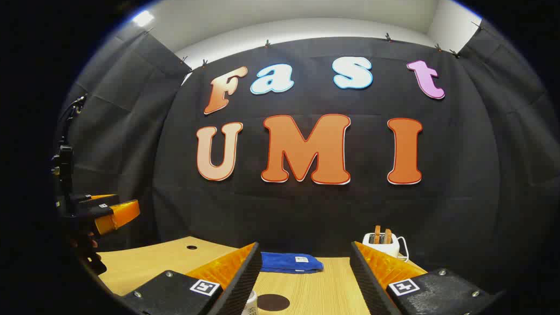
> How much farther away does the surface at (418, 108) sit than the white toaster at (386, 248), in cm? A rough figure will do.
about 21 centimetres
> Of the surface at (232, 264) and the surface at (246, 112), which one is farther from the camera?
the surface at (246, 112)
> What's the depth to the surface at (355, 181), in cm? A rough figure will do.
about 57 centimetres
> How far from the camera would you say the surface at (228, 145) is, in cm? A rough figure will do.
about 77 centimetres
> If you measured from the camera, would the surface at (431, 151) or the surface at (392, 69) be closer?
the surface at (431, 151)
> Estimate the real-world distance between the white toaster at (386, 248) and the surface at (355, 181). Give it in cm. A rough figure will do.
about 30 centimetres
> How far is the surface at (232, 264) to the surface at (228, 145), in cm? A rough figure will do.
about 71 centimetres
